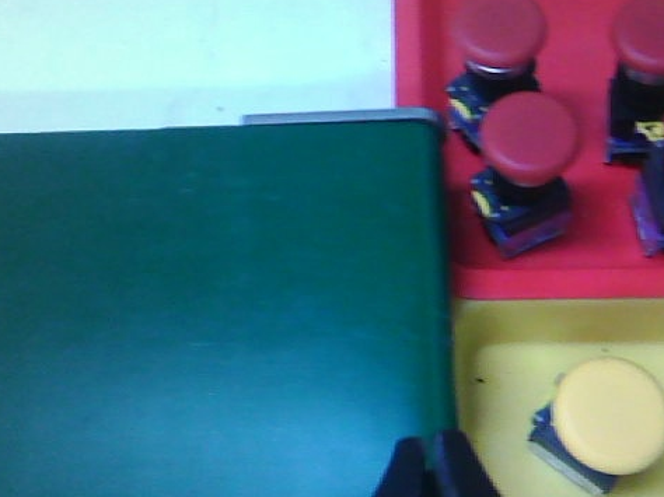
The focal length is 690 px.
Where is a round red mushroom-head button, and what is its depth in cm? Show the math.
Location: (527, 132)
Edge pixels: (495, 104), (562, 171)
Size in pixels = sqrt((562 - 495)^2 + (171 - 104)^2) = 95 px
Real size ≈ 3.7 cm
Depth = focal length * real size / size in pixels = 690 * 3.7 / 95 = 26.9 cm
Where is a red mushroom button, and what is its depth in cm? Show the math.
Location: (499, 30)
Edge pixels: (453, 28), (545, 28)
Size in pixels = 545 - 453 = 92 px
Real size ≈ 3.7 cm
Depth = focal length * real size / size in pixels = 690 * 3.7 / 92 = 27.8 cm
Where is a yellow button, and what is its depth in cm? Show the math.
Location: (611, 408)
Edge pixels: (568, 372), (654, 458)
Size in pixels = sqrt((654 - 568)^2 + (458 - 372)^2) = 122 px
Real size ≈ 3.8 cm
Depth = focal length * real size / size in pixels = 690 * 3.8 / 122 = 21.5 cm
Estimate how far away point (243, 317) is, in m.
0.25
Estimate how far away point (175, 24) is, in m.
0.39
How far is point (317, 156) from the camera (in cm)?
27.0
